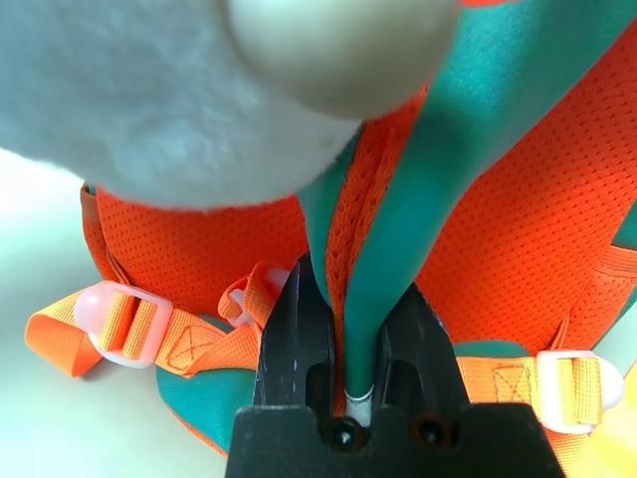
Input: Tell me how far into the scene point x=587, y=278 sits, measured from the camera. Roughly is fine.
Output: Its depth is about 13 centimetres.
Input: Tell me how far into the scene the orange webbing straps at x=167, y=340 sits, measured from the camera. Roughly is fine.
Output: Its depth is about 17 centimetres.
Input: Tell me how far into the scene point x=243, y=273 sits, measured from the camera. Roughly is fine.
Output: Its depth is about 15 centimetres.
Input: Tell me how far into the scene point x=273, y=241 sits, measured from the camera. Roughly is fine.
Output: Its depth is about 14 centimetres.
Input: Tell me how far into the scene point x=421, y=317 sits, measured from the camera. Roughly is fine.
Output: Its depth is about 9 centimetres.
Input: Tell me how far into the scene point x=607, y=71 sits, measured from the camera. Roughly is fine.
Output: Its depth is about 10 centimetres.
